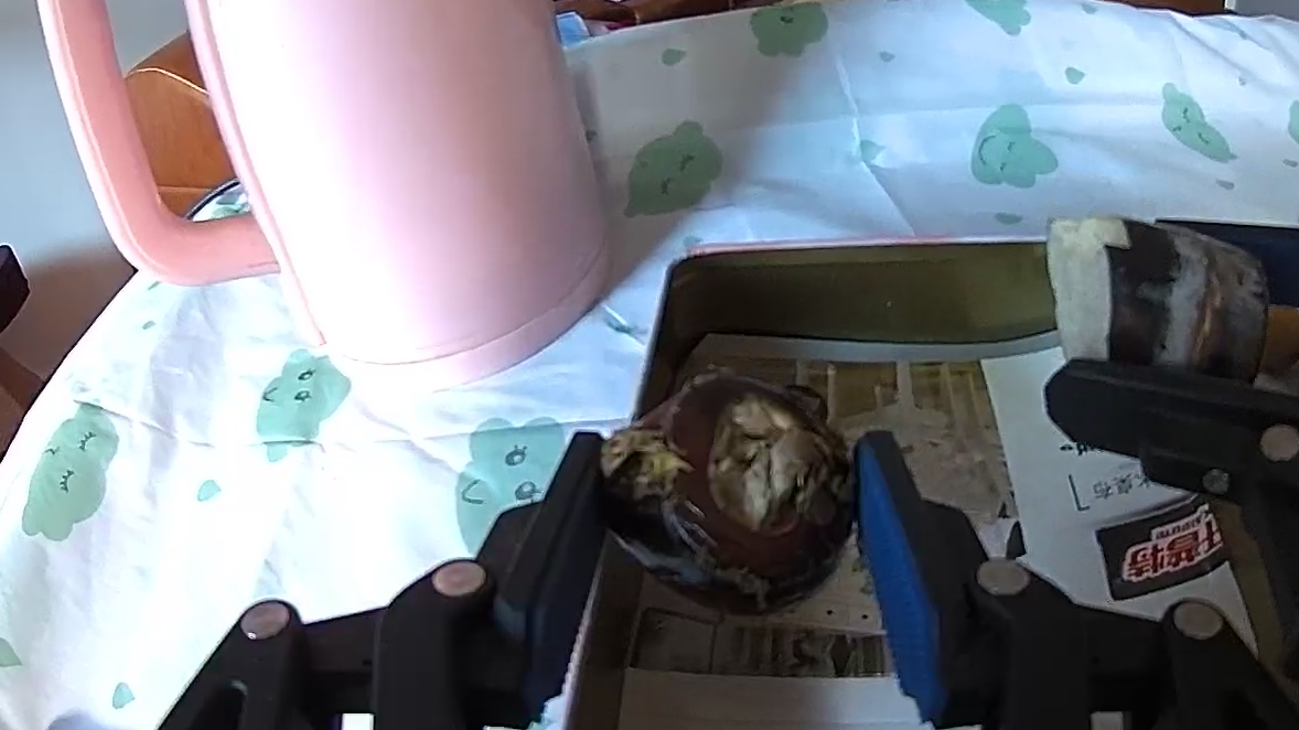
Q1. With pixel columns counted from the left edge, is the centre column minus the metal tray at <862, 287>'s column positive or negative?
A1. negative

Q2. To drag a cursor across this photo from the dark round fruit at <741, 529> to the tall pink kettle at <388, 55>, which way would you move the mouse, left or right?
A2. left

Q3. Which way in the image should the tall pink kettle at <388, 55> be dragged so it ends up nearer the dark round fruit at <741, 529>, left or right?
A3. right

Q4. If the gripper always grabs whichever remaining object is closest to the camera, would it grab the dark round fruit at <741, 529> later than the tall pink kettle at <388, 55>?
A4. no

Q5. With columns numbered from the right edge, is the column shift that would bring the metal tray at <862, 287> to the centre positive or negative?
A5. positive

